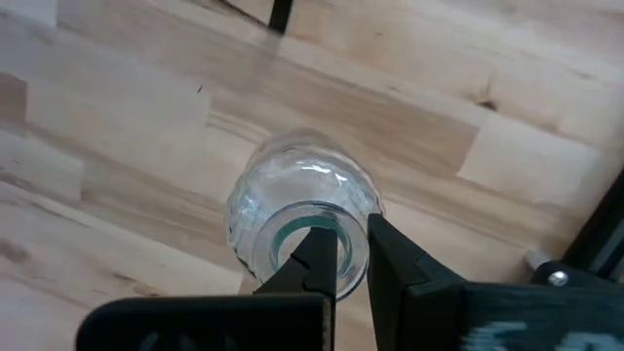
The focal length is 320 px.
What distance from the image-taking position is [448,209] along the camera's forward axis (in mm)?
213

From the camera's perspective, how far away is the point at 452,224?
21.5cm

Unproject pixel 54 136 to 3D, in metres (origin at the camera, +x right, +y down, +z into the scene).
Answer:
(-0.201, -0.031, 0.238)

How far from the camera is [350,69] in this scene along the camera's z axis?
0.648 feet

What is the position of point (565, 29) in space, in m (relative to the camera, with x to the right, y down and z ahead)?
(0.138, -0.082, 0.176)

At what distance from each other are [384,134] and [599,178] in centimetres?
13.5

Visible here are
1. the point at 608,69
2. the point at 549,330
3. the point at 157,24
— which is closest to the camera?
the point at 549,330

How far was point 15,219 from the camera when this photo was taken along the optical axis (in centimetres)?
26.5

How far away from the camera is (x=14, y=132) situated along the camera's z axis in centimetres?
24.2

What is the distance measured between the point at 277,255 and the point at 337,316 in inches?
6.87

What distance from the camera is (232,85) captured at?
0.210 metres

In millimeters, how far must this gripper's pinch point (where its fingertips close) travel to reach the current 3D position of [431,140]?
119

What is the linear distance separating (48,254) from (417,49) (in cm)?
33.6

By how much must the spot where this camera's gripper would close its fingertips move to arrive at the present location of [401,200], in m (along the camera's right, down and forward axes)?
(0.046, -0.002, 0.106)

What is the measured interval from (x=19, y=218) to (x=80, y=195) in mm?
67

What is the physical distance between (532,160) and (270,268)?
0.183 meters

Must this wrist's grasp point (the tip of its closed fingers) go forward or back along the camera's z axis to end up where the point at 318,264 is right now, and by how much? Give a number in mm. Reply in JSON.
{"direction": "back", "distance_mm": 39}

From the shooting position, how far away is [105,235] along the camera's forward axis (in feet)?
0.842

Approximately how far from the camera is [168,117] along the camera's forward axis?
0.222 metres

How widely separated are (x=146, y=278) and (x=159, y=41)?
0.187m

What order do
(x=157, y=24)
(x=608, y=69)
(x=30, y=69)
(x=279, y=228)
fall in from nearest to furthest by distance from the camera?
(x=279, y=228) → (x=608, y=69) → (x=157, y=24) → (x=30, y=69)

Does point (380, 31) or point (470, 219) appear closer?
point (380, 31)

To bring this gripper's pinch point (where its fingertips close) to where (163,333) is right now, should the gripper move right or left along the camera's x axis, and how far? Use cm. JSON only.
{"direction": "left", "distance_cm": 2.8}

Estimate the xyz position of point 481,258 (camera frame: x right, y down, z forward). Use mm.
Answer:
(113, 57, 219)

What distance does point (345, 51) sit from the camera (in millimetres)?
195

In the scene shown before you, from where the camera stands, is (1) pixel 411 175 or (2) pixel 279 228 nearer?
(2) pixel 279 228
